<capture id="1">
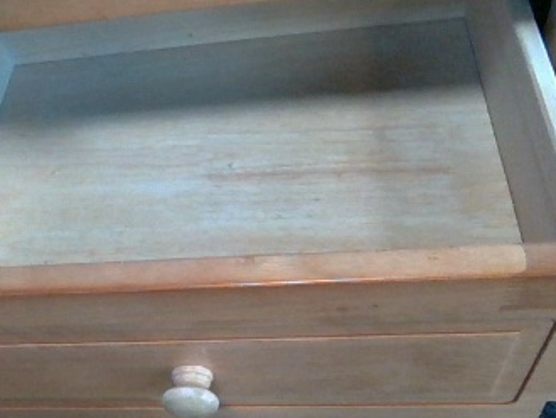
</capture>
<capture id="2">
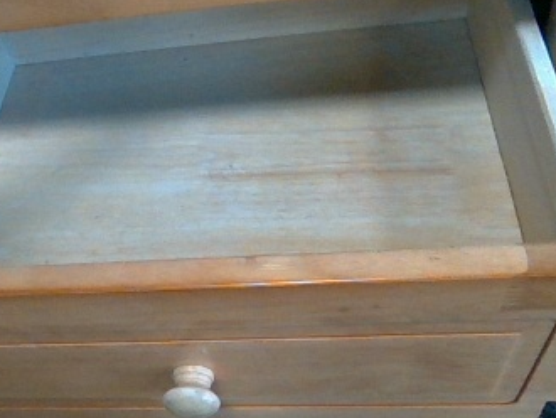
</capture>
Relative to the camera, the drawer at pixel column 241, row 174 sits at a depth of 41.3 cm.
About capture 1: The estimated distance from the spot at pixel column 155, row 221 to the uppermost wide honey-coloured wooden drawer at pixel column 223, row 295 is 16.8 cm.
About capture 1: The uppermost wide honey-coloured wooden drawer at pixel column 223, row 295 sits 23.9 cm from the camera.
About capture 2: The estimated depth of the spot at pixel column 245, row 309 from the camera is 24.5 cm.
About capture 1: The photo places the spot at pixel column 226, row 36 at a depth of 48.7 cm.
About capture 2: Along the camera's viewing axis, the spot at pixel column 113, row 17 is 33.9 cm out.
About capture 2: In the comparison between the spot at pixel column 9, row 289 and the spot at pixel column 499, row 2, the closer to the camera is the spot at pixel column 9, row 289.
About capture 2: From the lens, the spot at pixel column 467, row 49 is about 45.9 cm away.
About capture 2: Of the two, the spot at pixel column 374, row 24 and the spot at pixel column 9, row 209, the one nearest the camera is the spot at pixel column 9, row 209.
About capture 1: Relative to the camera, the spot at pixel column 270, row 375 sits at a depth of 28.5 cm.
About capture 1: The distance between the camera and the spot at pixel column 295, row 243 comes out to 37.7 cm.
